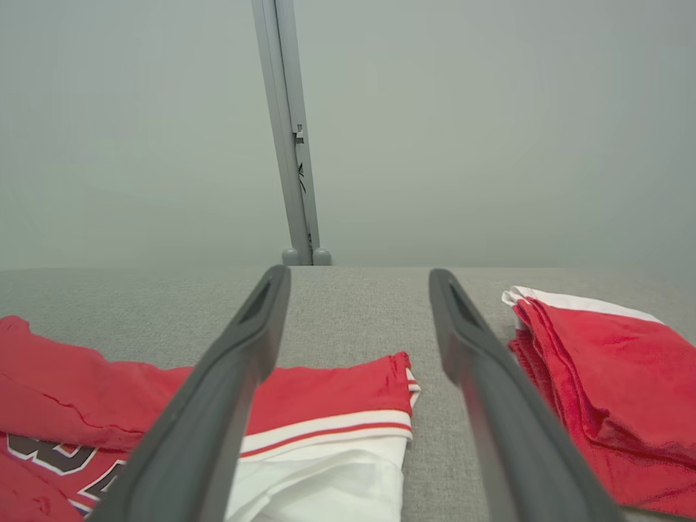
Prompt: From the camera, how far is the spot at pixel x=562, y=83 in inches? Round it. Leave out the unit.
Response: 22

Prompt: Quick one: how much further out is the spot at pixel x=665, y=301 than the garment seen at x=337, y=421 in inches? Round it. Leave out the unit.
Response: 5

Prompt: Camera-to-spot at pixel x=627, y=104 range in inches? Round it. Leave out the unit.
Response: 21

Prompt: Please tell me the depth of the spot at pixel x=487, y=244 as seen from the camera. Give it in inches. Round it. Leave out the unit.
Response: 28

